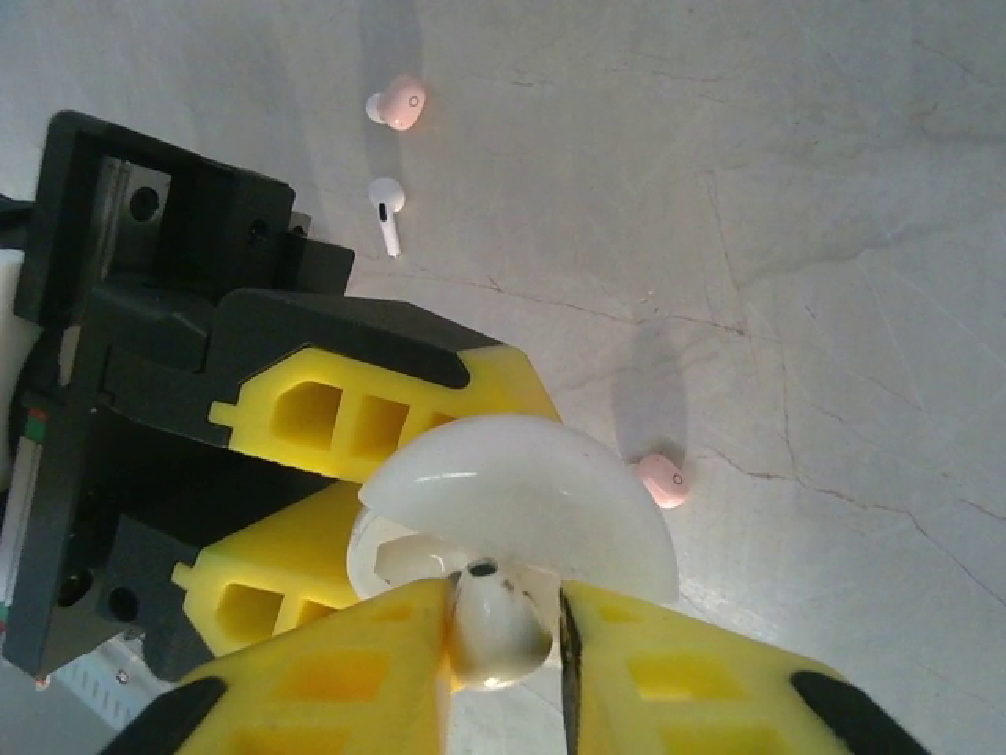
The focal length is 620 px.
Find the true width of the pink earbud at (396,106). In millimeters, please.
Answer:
22mm
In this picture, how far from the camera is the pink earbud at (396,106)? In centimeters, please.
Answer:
24.9cm
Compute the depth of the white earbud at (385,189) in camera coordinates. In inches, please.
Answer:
10.3in
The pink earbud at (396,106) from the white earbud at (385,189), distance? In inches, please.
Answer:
1.3in
